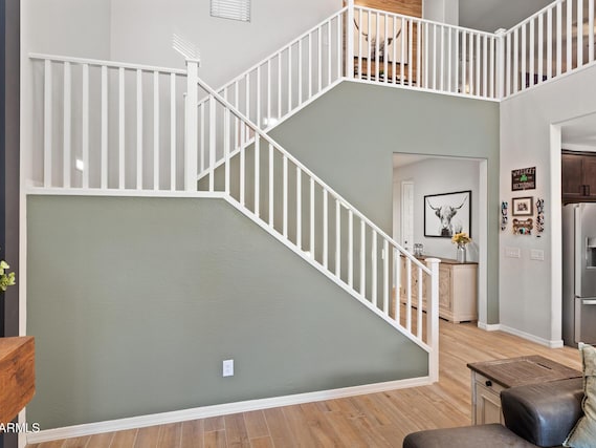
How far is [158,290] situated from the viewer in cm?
252

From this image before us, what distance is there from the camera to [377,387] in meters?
2.95

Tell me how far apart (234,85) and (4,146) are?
3.12m

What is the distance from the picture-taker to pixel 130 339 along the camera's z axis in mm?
2466

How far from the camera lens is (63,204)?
236cm

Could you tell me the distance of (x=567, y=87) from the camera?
380 cm

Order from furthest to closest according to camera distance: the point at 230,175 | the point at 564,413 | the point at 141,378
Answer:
1. the point at 230,175
2. the point at 141,378
3. the point at 564,413

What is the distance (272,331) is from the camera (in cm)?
273

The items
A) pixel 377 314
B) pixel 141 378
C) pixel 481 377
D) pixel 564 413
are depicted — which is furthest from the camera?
pixel 377 314

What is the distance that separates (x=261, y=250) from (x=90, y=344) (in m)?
1.33

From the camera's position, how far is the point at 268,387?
107 inches

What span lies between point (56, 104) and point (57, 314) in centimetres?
159

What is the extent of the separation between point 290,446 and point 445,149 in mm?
3831

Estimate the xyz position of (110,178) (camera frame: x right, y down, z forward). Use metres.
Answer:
(-2.23, -0.54, 4.15)

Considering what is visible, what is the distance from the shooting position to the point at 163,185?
14.1ft

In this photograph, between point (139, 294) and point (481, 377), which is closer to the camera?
point (481, 377)

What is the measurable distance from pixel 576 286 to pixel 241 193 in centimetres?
403

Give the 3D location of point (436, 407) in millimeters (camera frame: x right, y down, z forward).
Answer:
(1073, 1423, 2693)

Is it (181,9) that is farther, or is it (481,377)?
(181,9)

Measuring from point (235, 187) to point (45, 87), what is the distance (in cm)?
189

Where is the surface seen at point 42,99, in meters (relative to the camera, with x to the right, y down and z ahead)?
(-1.84, -0.90, 2.52)

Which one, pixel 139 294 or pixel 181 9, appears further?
pixel 181 9

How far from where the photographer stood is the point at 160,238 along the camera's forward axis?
8.26ft
